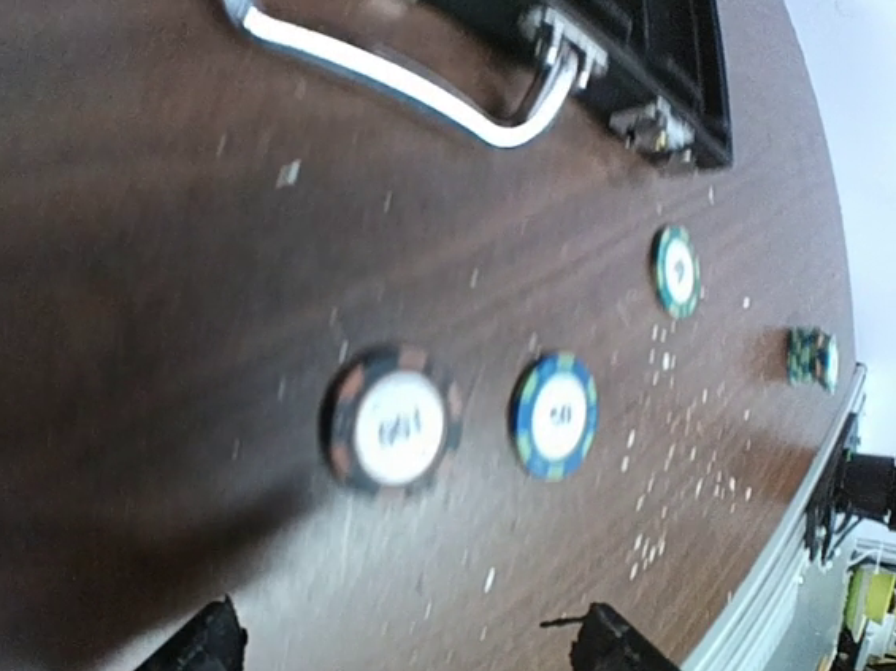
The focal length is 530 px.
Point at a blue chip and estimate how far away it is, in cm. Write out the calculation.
Position in the image: (554, 416)
Edges: (553, 352), (553, 481)
Apparent span = 481 - 352 = 129 px
True span ~ 4.2 cm
Depth = focal length * true span / apparent span = 530 * 4.2 / 129 = 17.3 cm
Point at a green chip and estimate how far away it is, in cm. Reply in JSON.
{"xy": [676, 268], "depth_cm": 20.9}
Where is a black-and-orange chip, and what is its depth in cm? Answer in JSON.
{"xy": [390, 425], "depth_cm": 13.4}
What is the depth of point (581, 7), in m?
0.131
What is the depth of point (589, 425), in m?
0.176
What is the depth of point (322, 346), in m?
0.126
